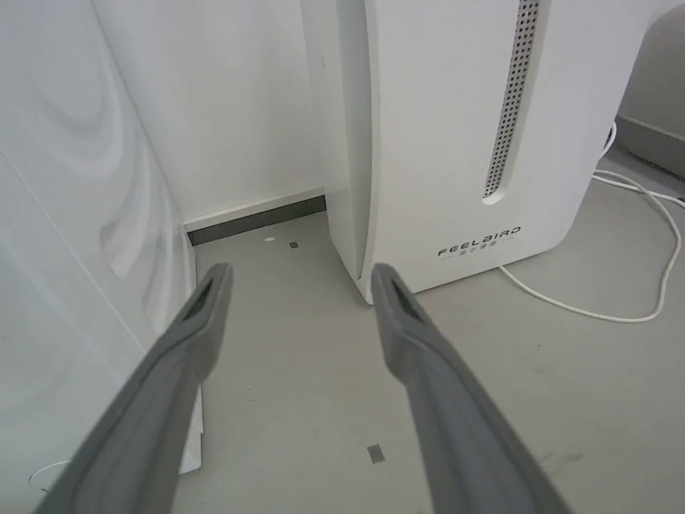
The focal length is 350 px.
How far back is the surface at (332,319) relative to the surface at (611,445), as seen by the camera? In inches, please. A rough figure will do. Tell me briefly.
=> Around 7 inches deeper.
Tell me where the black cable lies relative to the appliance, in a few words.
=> The cable is white; it's on the right.
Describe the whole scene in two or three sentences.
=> A tall white appliance with a perforated vertical strip and a brand name near its bottom stands on a plain grey floor by a white wall. A white cable trails across the floor to its right, and a glossy white surface rises on the left. Two grey gripper fingers reach into the view from the bottom.
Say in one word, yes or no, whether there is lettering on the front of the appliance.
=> Yes
